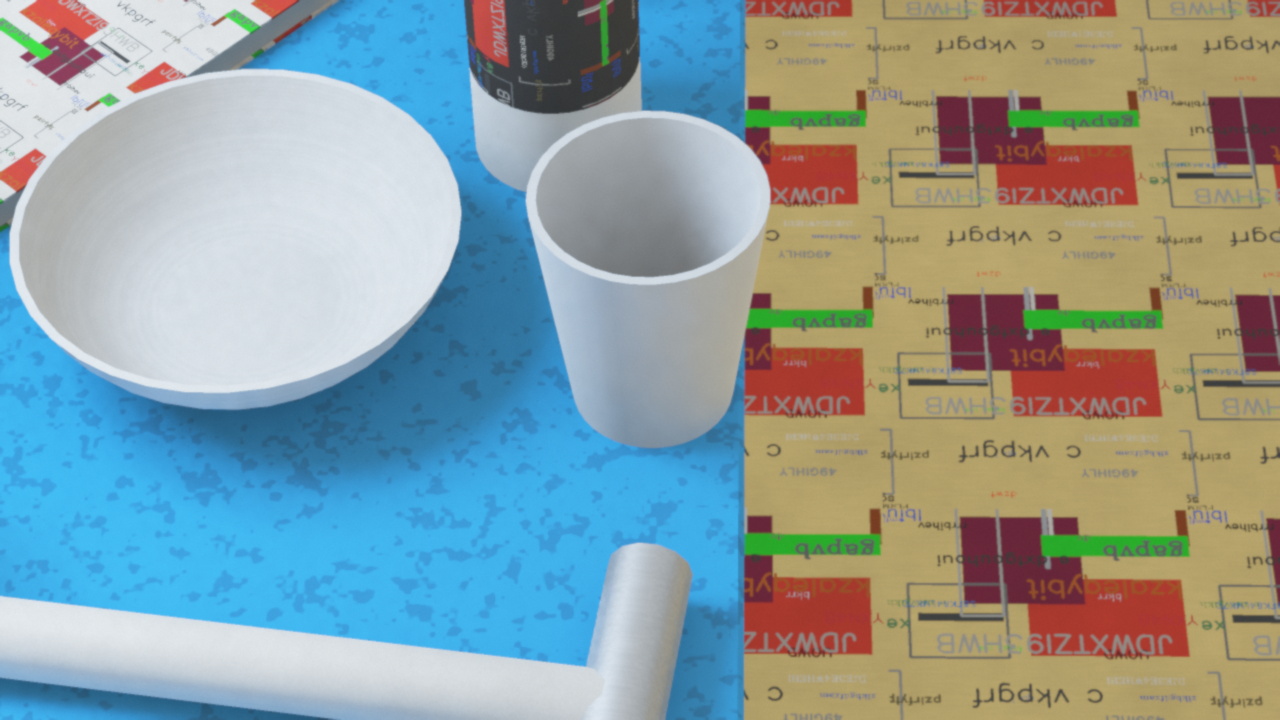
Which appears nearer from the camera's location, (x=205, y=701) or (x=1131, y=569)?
(x=205, y=701)

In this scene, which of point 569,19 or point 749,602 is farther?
point 749,602

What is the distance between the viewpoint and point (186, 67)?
115.1cm

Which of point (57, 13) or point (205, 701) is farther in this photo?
point (57, 13)

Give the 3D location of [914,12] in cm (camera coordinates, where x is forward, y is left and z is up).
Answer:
(209.8, -18.1, 23.0)

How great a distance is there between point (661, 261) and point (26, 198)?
21.4cm

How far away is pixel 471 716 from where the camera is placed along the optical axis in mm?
951

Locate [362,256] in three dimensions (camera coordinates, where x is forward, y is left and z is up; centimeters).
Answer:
(109.5, 9.6, 3.6)

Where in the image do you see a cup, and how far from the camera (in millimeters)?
(650, 224), 1045 millimeters

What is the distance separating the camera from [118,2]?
3.856 ft

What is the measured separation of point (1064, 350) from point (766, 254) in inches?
7.64

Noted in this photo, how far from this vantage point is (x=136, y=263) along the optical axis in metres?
1.094

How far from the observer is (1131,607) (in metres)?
1.766

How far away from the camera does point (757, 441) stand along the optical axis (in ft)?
6.079

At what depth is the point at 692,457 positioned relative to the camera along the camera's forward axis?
1040mm

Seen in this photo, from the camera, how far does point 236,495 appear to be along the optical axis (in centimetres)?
103.3

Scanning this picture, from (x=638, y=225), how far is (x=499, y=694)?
0.178 metres

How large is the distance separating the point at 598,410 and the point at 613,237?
0.190ft
